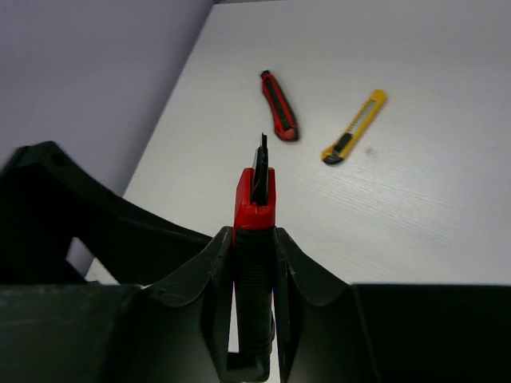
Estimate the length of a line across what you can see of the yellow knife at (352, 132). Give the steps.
Actual size ≈ 12.6 cm
Edge pixels: (326, 164), (385, 94)
Size in the image = √((385 - 326)² + (164 - 94)²) = 92 px
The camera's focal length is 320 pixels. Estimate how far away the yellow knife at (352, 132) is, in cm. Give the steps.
Depth = focal length · actual size / size in the image = 320 · 12.6 / 92 = 43.8 cm
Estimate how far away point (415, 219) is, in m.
0.38
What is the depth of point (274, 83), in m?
0.54
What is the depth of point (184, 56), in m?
0.75
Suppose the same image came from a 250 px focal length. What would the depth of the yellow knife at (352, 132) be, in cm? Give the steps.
Depth = focal length · actual size / size in the image = 250 · 12.6 / 92 = 34.2 cm
